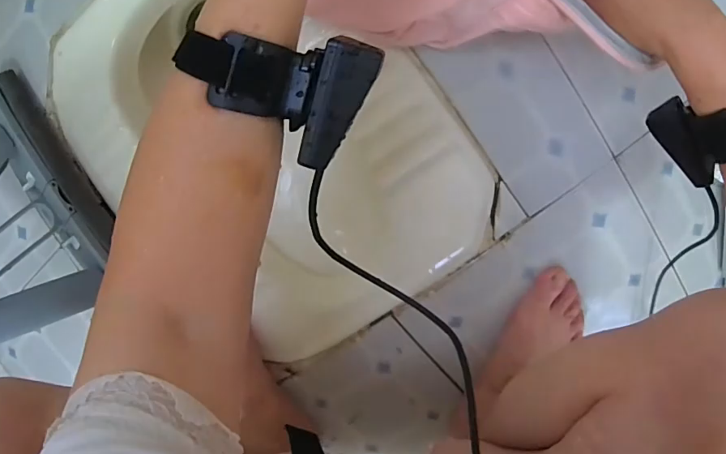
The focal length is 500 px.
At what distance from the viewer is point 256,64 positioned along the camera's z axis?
0.222 meters

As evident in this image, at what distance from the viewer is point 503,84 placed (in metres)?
0.464

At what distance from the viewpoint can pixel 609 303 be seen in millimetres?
544

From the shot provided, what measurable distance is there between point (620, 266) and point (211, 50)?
504 millimetres

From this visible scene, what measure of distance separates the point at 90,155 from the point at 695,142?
1.995 feet

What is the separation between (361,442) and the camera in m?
0.634

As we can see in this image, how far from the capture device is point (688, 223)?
1.650 ft

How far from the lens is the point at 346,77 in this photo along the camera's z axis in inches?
9.62

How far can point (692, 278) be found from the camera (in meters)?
0.529

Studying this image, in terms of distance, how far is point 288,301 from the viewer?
0.562m

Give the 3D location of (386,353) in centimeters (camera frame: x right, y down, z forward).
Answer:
(2.4, 14.9, 57.2)

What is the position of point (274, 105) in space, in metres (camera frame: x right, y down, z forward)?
(-0.045, -0.058, 0.237)

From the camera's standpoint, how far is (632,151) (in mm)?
481

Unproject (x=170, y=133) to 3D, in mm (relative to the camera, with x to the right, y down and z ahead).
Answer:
(-94, -42, 226)
